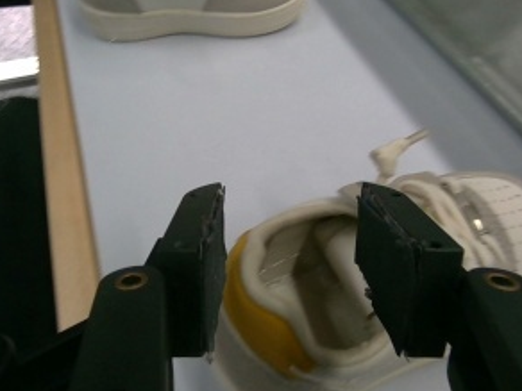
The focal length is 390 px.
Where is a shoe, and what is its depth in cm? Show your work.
Location: (136, 9)
Edge pixels: (81, 9), (301, 9)
Size in the image = 301 - 81 = 220 px
Actual size ~ 15.2 cm
Distance = focal length * actual size / size in the image = 390 * 15.2 / 220 = 26.9 cm
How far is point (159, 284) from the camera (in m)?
0.067
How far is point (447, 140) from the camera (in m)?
0.237
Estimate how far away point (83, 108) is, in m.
0.240
